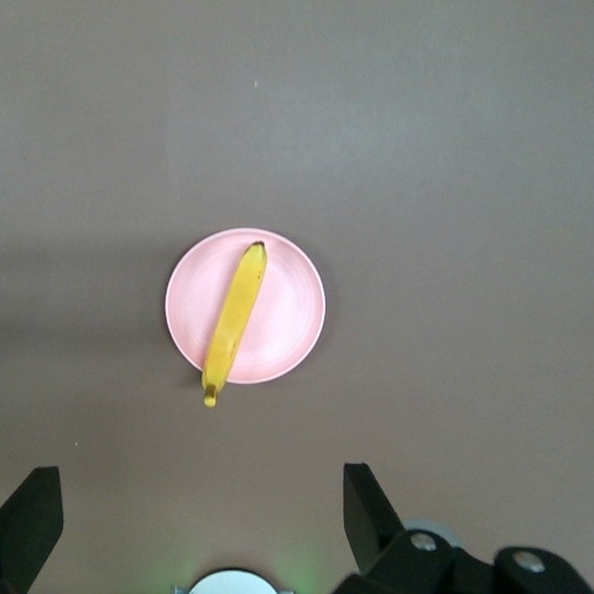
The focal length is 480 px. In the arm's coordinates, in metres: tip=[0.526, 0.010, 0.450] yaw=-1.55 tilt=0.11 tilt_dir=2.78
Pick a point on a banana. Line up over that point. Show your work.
Banana: pixel (246, 284)
Spot straight below the gripper: (236, 269)
Offset right in the picture ≈ 0.012 m
Offset up in the picture ≈ -0.016 m
Picture right, in the arm's axes = (cos(yaw), sin(yaw)) = (cos(-1.55), sin(-1.55)) = (0.021, -1.000)
Picture up, in the arm's axes = (-sin(yaw), cos(yaw)) = (1.000, 0.021)
Move = offset right · picture right + offset up · picture up = 0.012 · (0.021, -1.000) + (-0.016) · (1.000, 0.021) = (-0.016, -0.012) m
Target = tip + move = (0.526, 0.010) + (-0.016, -0.012) = (0.510, -0.002) m
Distance to move = √((-0.016)² + (-0.012)²) = 0.02000 m
Lined up before the move (within 0.02 m)? 0.02000 ≥ 0.02, so no
